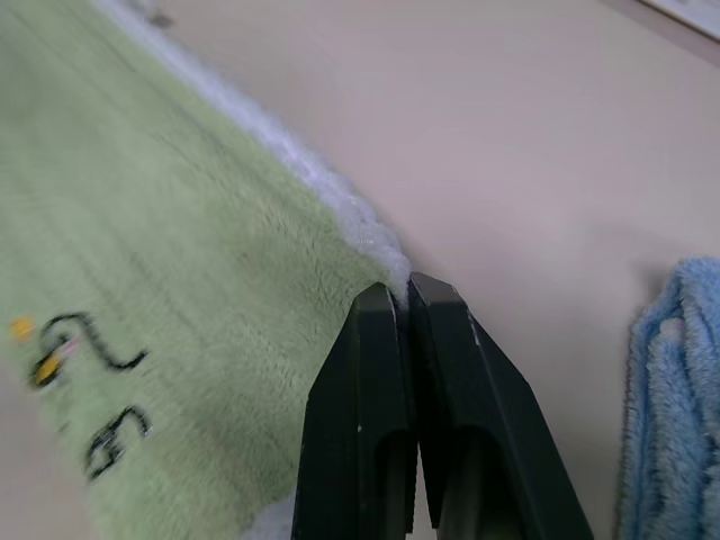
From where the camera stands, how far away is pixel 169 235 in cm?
13.0

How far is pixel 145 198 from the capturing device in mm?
135

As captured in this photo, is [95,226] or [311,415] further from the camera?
[95,226]

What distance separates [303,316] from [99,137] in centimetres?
9.8

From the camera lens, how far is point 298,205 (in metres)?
0.12

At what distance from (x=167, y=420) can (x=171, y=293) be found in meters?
0.03

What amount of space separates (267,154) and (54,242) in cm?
7.3

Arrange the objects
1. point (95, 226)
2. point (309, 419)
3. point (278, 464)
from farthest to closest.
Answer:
1. point (95, 226)
2. point (278, 464)
3. point (309, 419)

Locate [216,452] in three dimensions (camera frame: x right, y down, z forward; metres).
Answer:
(-0.033, 0.043, 0.104)

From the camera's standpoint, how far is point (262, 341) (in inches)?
4.41

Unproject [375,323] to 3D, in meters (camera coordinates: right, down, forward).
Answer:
(0.003, 0.009, 0.075)

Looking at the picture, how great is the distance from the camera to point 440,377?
0.06 m

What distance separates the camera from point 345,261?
0.351ft

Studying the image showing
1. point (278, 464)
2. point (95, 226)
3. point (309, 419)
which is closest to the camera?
point (309, 419)

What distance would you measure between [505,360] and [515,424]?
11mm

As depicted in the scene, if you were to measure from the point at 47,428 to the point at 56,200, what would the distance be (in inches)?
2.76

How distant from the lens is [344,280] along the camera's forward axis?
0.350 ft

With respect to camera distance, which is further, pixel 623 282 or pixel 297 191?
pixel 623 282

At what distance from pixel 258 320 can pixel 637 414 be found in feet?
0.37

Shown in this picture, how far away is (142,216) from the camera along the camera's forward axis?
134 mm

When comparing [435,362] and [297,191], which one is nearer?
[435,362]

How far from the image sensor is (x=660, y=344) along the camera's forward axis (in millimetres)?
130

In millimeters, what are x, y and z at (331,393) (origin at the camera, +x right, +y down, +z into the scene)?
(-3, 18, 66)
